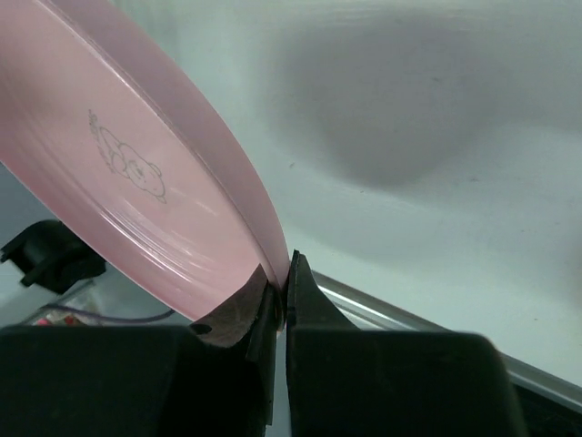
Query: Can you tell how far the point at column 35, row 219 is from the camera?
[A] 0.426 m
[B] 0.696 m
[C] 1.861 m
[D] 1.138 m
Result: B
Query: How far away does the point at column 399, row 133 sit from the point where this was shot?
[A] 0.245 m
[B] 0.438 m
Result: A
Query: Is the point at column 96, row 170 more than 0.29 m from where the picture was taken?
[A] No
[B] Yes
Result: A
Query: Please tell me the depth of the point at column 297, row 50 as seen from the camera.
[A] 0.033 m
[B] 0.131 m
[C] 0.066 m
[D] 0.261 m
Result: D
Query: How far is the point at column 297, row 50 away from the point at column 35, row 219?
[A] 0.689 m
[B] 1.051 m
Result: A
